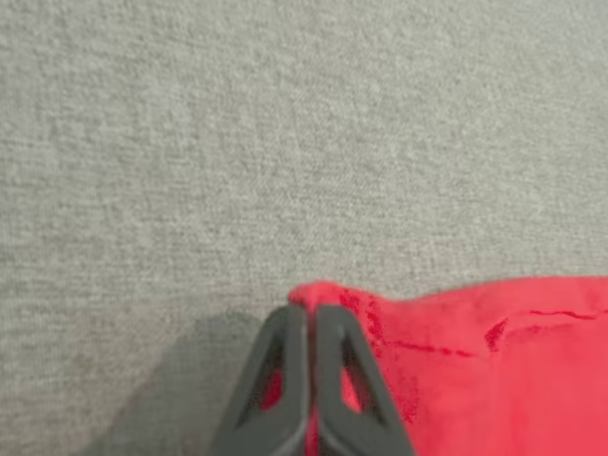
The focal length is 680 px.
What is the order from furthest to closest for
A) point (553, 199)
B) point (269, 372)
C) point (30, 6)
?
point (553, 199), point (30, 6), point (269, 372)

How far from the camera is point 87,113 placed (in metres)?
0.12

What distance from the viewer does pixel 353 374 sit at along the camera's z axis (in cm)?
9.5

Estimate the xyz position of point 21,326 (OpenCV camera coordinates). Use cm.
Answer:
(-4.2, 1.5, 9.7)

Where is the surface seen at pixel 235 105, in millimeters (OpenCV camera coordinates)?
(-13, -24, 137)

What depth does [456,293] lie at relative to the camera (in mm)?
166

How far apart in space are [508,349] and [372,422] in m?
0.10

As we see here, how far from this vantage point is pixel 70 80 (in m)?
0.12

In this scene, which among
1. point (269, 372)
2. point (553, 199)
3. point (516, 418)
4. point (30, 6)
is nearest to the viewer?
point (269, 372)

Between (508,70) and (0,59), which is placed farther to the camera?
(508,70)

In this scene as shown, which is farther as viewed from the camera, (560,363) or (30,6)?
(560,363)

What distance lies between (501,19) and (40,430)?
195 millimetres

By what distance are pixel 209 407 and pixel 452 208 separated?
9.0cm

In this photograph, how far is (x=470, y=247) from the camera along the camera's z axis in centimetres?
17.5

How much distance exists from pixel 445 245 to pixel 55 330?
0.10 metres

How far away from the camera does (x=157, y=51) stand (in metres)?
0.13

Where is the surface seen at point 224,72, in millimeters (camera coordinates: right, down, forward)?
(-16, -31, 137)

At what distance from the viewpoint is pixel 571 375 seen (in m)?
0.19

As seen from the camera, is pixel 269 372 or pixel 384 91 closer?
pixel 269 372

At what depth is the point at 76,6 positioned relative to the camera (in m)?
0.12

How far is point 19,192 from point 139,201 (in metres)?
0.02

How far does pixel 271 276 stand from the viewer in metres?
0.13

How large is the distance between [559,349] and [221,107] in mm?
116
